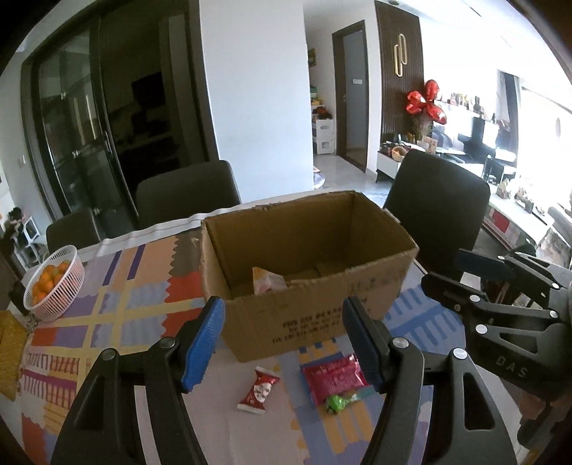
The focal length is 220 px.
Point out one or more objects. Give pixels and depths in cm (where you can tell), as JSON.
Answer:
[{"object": "pink packet", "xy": [334, 376], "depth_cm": 23.3}, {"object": "pale snack packet", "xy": [266, 284]}, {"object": "small red-and-white packet", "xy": [258, 390], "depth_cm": 22.3}, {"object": "green lollipop", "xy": [338, 402], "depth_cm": 19.9}, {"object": "open cardboard box", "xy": [307, 315], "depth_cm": 22.3}]

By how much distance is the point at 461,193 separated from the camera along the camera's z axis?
1.675ft

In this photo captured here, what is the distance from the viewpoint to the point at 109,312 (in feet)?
1.11

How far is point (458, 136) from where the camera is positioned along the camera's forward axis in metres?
2.35

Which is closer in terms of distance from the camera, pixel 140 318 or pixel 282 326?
pixel 282 326

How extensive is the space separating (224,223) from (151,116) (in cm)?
153.4

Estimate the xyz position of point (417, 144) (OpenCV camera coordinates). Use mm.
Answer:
(1580, -1163, 2043)

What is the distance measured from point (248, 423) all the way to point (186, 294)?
258 millimetres

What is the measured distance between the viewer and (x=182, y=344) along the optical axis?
0.07m

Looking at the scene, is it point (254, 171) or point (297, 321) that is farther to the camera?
point (254, 171)

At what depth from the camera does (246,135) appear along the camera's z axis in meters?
1.19

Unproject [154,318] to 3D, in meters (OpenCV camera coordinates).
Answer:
(-0.232, 0.136, 0.333)

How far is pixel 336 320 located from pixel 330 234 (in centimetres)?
15.0

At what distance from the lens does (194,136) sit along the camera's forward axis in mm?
1233

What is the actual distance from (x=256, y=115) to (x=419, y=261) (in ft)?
3.70

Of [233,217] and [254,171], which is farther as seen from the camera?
[254,171]

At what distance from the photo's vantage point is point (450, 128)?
2288 mm

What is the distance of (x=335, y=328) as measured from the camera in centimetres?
26.7
